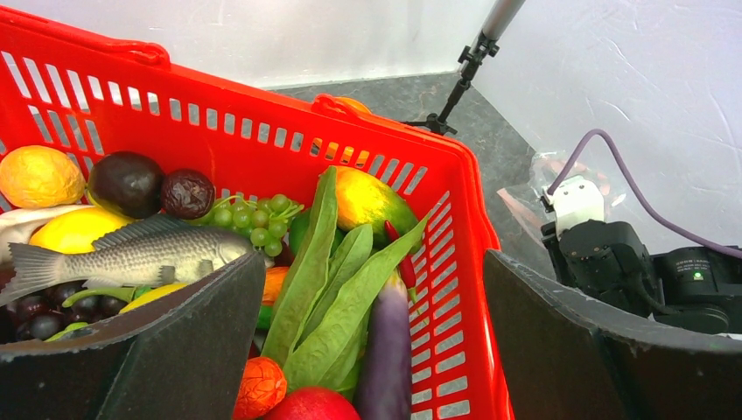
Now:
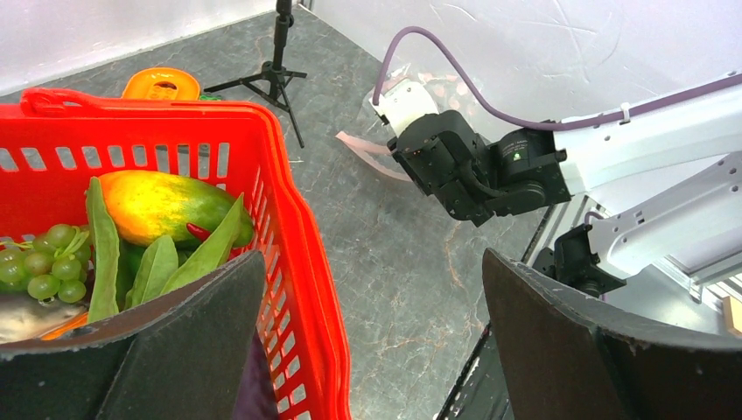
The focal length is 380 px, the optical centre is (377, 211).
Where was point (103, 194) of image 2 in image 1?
[336, 180]
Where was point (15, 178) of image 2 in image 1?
[277, 151]
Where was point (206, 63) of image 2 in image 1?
[378, 103]
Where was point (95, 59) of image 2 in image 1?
[300, 81]
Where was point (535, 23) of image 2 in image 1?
[695, 136]
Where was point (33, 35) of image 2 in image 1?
[271, 56]
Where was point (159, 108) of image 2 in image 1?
[395, 128]
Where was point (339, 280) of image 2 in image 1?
hidden
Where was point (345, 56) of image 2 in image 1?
[491, 124]
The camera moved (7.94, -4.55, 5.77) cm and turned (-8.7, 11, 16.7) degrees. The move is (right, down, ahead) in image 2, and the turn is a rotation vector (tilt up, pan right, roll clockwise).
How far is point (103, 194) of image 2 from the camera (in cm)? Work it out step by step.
In image 1: (336, 180)
Lens distortion: small
With the camera's turn undone = (336, 180) rotated by (8.7, -11, -16.7) degrees = (242, 144)
Shift in x = 242 - 103 = 139 px
Pixels from centre = 242 - 377 = -135 px
Depth = (focal length × move right - pixels from centre × move ahead) / shift = (380 × 7.94 - (-135) × 5.77) / 139 = (3017.2 - (-778.95)) / 139 = 3796.15 / 139 = 27.3 cm
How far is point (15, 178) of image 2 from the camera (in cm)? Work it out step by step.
In image 1: (277, 151)
Lens distortion: small
With the camera's turn undone = (277, 151) rotated by (8.7, -11, -16.7) degrees = (166, 130)
Shift in x = 166 - 15 = 151 px
Pixels from centre = 166 - 377 = -211 px
Depth = (focal length × move right - pixels from centre × move ahead) / shift = (380 × 7.94 - (-211) × 5.77) / 151 = (3017.2 - (-1217.47)) / 151 = 4234.67 / 151 = 28.0 cm
